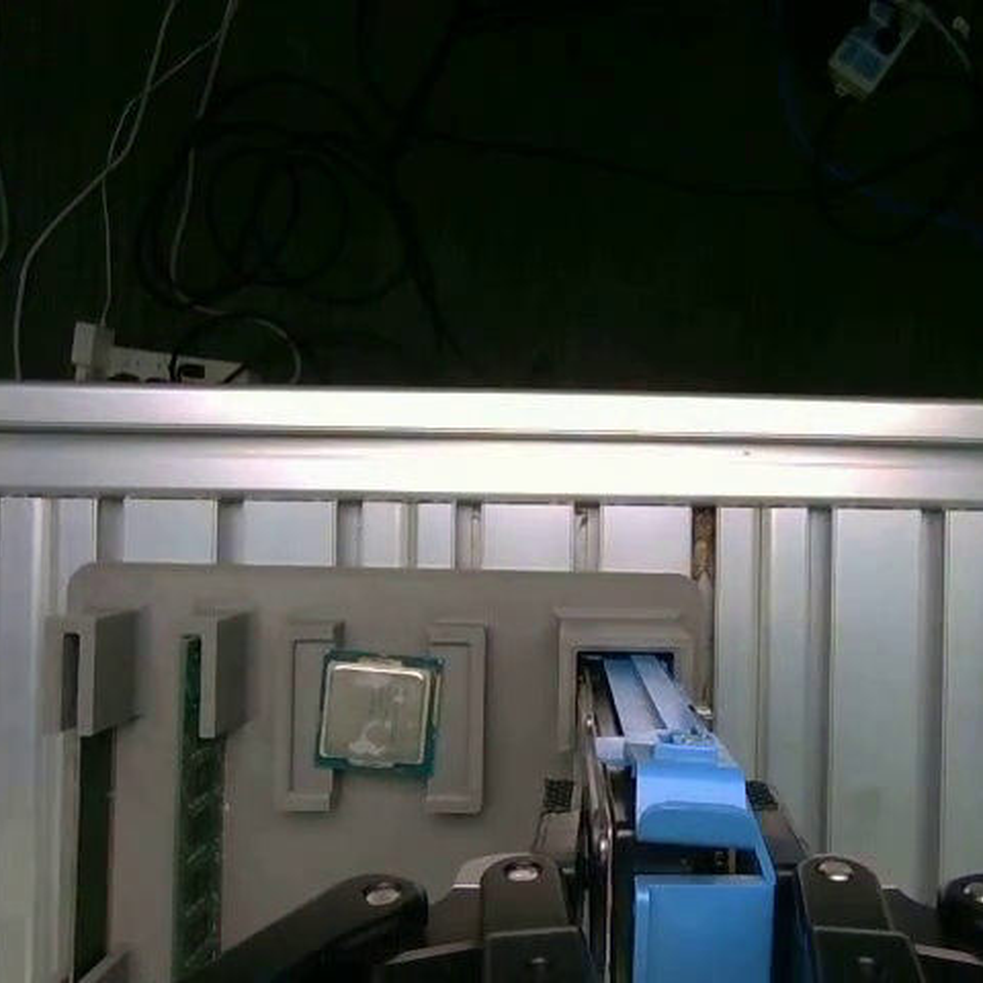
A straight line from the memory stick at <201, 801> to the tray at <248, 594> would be 6 cm long.
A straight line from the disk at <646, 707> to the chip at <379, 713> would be 11 cm long.
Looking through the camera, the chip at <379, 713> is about 25 cm away.
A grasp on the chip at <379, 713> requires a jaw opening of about 4 cm.
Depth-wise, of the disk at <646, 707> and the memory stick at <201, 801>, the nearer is the disk.
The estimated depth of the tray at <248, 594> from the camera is 26 cm.
